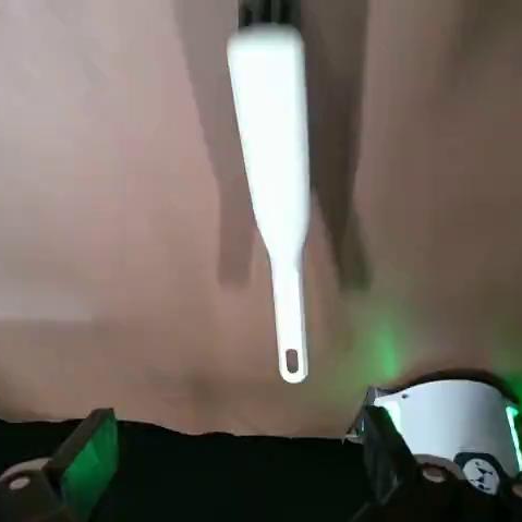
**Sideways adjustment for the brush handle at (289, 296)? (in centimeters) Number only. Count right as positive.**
+2.5

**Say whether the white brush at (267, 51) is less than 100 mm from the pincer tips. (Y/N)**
N

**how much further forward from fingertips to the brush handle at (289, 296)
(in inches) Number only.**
6.6

